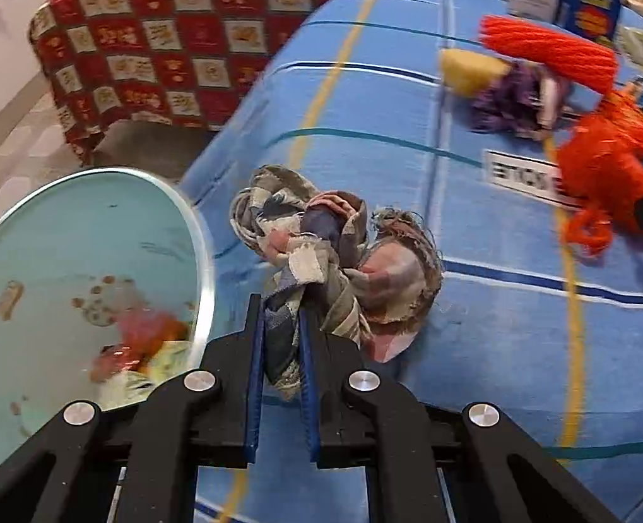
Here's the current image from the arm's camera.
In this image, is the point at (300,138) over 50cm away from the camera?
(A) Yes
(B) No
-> B
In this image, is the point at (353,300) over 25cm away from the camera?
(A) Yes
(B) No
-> B
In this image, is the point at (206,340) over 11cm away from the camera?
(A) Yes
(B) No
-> A
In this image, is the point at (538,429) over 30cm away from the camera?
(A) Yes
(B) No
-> B
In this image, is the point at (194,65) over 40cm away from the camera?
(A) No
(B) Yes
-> B
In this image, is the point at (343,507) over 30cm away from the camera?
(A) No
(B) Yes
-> A
